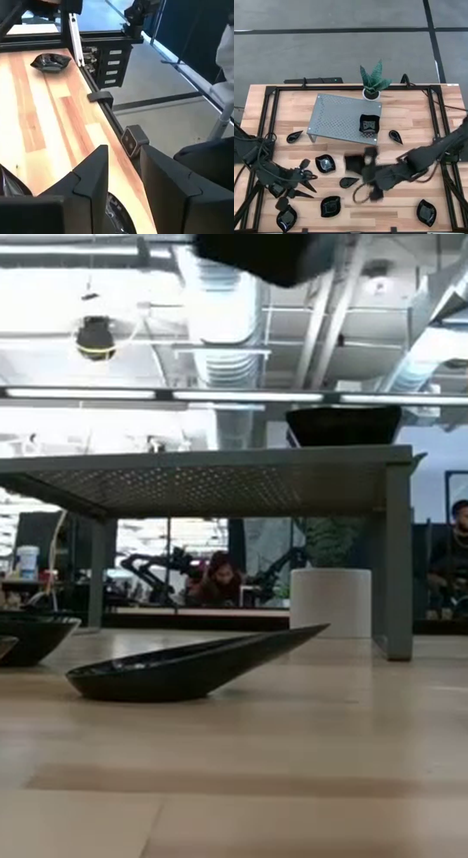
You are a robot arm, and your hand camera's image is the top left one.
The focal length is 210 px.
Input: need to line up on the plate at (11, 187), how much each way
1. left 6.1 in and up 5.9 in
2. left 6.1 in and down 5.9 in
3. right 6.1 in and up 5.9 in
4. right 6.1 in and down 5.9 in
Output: 2
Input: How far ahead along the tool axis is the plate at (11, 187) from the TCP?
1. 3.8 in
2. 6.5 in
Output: 2
